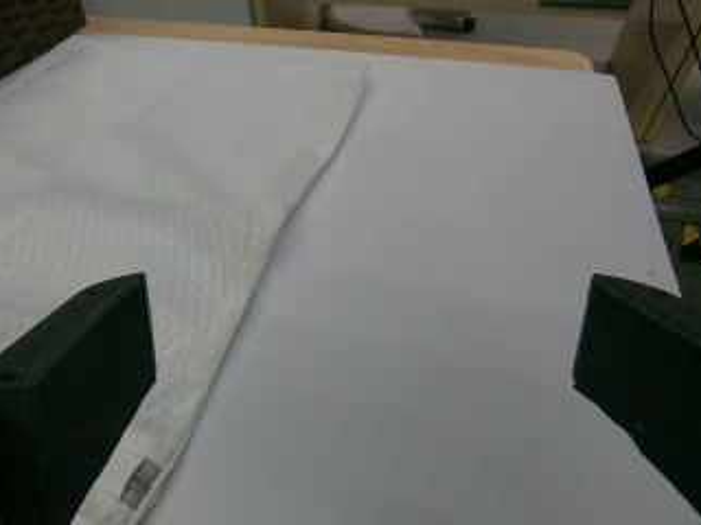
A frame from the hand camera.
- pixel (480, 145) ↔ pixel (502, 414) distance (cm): 18
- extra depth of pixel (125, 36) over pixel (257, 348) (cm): 24
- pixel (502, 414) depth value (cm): 17
